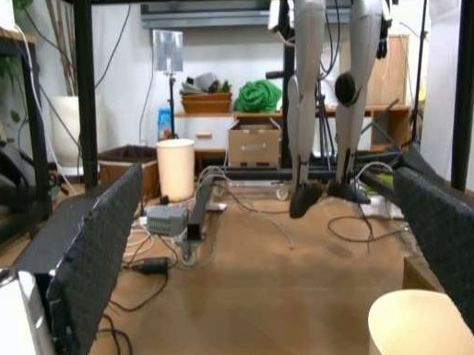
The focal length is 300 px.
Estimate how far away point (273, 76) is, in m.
1.827
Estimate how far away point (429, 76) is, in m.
2.046
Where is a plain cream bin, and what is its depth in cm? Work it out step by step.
Position in the image: (175, 152)
Edges: (159, 170), (194, 170)
Size in pixels = 194 - 159 = 35 px
Actual size ≈ 21.4 cm
Depth = focal length * actual size / size in pixels = 300 * 21.4 / 35 = 183.4 cm
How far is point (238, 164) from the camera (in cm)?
212.2
